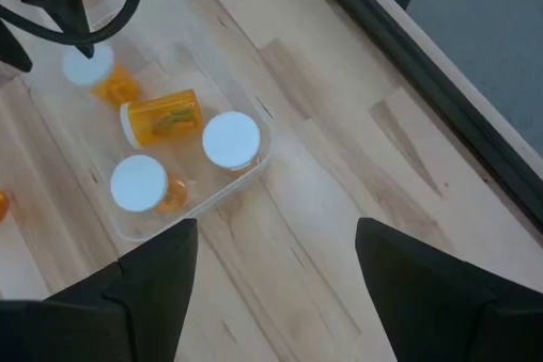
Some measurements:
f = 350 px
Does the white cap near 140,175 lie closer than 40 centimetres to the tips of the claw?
Yes
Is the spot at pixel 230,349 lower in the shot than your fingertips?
Yes
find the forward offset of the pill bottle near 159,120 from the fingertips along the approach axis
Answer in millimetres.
216 millimetres
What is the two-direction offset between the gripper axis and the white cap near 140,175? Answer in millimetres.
Left by 93 millimetres, down by 43 millimetres
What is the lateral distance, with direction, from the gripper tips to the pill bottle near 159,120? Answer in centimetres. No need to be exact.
Left by 9 centimetres
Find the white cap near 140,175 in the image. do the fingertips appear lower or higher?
Lower
